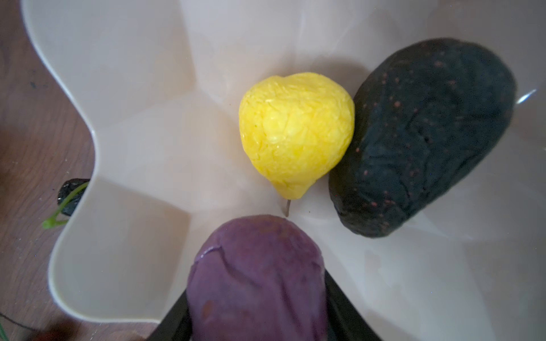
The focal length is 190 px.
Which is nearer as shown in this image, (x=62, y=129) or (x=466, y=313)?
(x=466, y=313)

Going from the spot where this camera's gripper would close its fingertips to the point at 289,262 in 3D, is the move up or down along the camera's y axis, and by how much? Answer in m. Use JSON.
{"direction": "up", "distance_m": 0.021}

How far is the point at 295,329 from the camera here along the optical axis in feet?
0.18

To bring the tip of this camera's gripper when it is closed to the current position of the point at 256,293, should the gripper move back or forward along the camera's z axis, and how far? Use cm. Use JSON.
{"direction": "back", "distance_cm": 3.6}

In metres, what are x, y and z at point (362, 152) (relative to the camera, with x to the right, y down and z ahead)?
(0.040, -0.005, 0.078)

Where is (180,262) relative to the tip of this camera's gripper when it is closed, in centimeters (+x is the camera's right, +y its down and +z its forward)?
(-4.5, 0.0, 1.4)

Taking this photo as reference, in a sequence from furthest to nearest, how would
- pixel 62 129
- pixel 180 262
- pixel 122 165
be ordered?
pixel 62 129 → pixel 180 262 → pixel 122 165

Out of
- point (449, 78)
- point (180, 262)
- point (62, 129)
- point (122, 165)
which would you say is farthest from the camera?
point (62, 129)

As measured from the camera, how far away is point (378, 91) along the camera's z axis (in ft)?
0.25

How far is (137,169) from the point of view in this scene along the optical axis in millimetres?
90

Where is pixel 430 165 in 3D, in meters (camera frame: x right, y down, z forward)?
(0.060, 0.000, 0.069)

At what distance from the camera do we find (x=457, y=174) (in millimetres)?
69

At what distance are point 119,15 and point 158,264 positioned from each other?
0.341 feet

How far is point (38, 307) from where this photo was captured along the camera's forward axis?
15.7cm

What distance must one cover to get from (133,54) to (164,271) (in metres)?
0.10

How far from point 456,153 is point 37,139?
23.6cm

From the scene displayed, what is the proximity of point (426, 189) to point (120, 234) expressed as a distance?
0.431ft

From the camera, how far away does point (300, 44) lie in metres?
0.10

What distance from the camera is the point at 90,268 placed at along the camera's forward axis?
8.2 cm

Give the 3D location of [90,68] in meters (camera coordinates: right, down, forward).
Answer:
(-0.061, -0.032, 0.067)

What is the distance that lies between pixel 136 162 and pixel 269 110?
65 mm

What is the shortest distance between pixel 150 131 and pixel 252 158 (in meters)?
0.05

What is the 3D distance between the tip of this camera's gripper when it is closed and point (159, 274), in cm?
5.3

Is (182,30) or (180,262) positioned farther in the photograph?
(180,262)

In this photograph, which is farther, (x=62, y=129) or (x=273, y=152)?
(x=62, y=129)

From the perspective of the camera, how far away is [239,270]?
6.2 centimetres

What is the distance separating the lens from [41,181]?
14.0 centimetres
